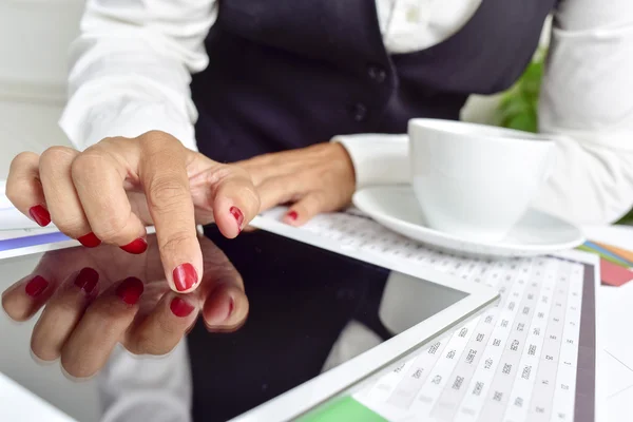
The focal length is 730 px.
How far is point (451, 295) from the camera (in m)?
0.370
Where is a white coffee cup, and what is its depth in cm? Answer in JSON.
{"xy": [476, 175], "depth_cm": 43.7}
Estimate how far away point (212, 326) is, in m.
0.330
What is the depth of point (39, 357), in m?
0.300
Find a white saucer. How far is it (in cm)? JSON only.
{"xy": [514, 244], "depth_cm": 46.1}
